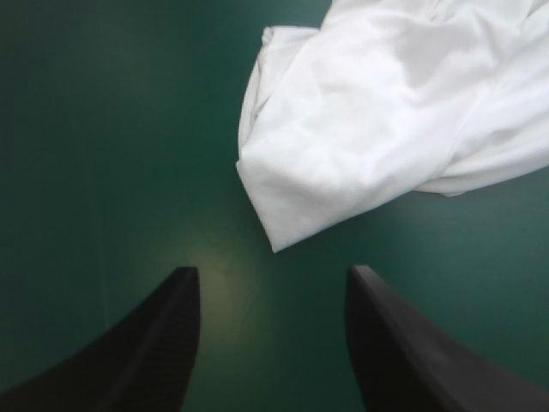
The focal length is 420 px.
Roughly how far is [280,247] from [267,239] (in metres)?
0.02

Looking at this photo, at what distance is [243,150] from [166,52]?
120 mm

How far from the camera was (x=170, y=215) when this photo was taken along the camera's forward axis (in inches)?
12.46

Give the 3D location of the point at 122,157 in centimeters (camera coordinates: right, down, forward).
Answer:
(-11.4, -2.1, 32.7)

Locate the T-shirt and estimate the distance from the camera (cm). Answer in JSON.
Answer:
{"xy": [360, 136], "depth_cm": 25.6}

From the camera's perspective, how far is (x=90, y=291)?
328 mm

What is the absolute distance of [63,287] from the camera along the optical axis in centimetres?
33.4

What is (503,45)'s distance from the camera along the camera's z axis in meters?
0.26

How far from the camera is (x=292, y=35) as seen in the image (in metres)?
0.29

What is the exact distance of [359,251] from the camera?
0.931 feet

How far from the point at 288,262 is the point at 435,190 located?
0.11 meters

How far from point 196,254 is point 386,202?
0.461ft

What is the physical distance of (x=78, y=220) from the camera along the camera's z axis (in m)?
0.33

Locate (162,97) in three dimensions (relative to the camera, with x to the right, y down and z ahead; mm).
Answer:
(-82, -66, 321)

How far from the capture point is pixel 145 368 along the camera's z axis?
0.244 ft
